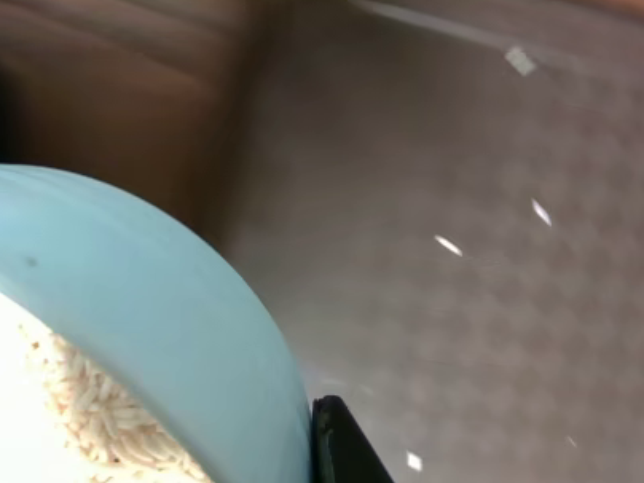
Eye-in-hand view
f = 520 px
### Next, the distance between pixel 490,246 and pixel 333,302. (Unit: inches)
roughly 2.6 inches

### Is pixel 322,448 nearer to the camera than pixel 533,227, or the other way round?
pixel 322,448

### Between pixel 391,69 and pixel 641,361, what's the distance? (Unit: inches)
roughly 6.3 inches

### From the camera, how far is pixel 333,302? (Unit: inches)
roughly 7.8 inches

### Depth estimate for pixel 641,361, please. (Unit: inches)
roughly 8.7 inches

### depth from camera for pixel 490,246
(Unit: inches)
roughly 8.1 inches

